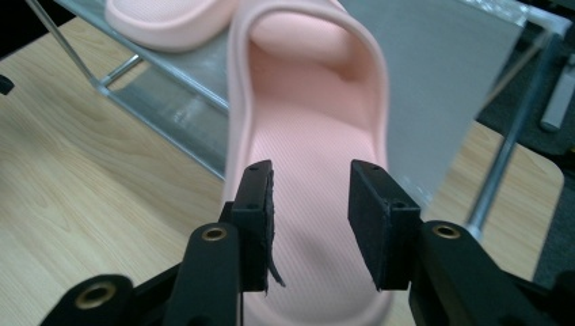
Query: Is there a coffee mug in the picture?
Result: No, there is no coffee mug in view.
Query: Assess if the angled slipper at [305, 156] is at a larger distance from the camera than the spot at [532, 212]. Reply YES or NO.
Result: NO
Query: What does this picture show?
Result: A black gripper is held over a pale pink slipper, with part of another pink slipper and a metal-framed rack behind it on a light wooden surface.
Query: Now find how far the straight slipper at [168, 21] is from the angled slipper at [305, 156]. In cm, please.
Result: about 14.8cm
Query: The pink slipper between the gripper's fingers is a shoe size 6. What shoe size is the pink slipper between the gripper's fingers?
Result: It is a size 6.
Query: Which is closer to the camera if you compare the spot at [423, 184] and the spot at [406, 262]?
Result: the spot at [406, 262]
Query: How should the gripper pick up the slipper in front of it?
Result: Close gently on its sides, since it looks soft and could bend if squeezed hard.
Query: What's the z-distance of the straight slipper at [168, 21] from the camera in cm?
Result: about 21.8cm
